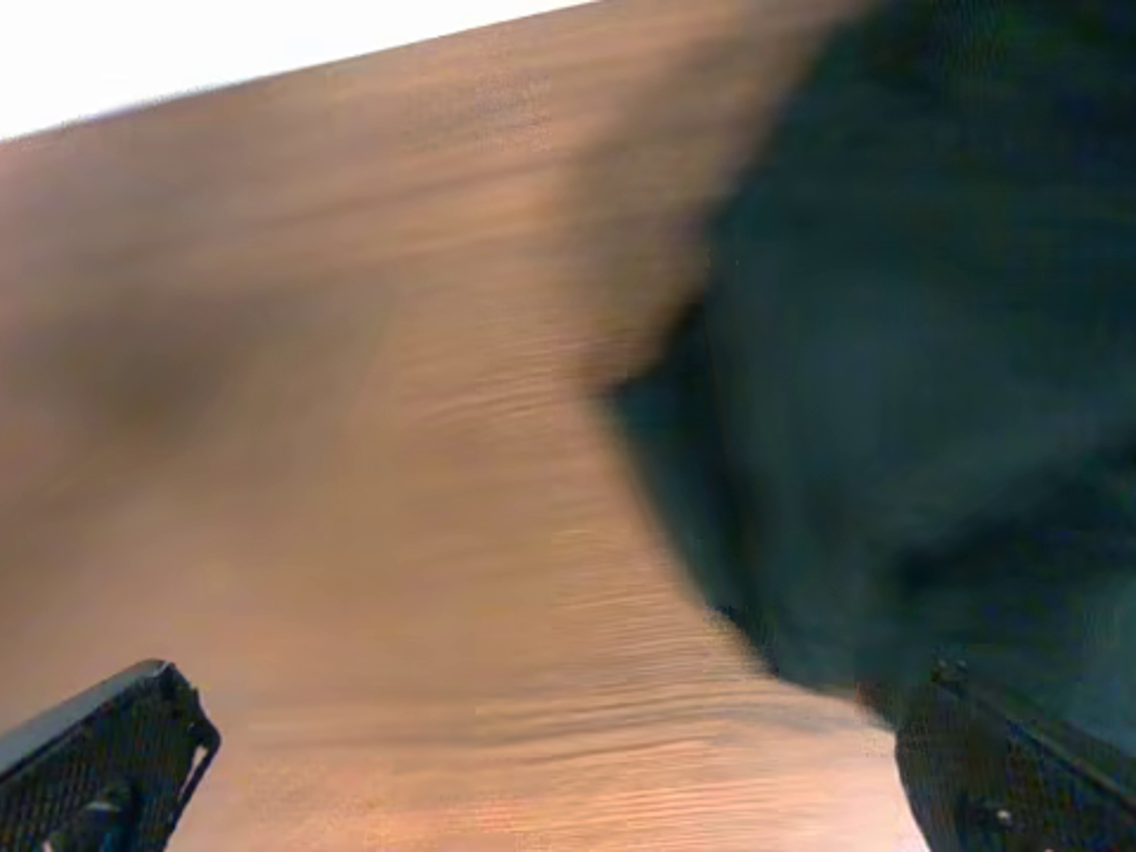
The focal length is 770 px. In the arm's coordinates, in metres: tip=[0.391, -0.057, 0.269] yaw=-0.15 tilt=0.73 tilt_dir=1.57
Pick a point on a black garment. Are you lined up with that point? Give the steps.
Black garment: at (1096, 521)
Spot straight below the gripper: (627, 670)
Offset right in the image: about 0.154 m
Offset up in the image: about 0.047 m
Image right, in the arm's axes = (cos(yaw), sin(yaw)) = (cos(-0.15), sin(-0.15)) = (0.989, -0.149)
Image up, in the arm's axes = (-sin(yaw), cos(yaw)) = (0.149, 0.989)
Move = offset right * image right + offset up * image up = 0.154 * (0.989, -0.149) + 0.047 * (0.149, 0.989) = (0.159, 0.024) m
Goal = tip + move = (0.391, -0.057) + (0.159, 0.024) = (0.550, -0.033) m
Distance to move = sqrt(0.159^2 + 0.024^2) = 0.161 m
Lined up (within 0.02 m)? 0.161 >= 0.02, so no
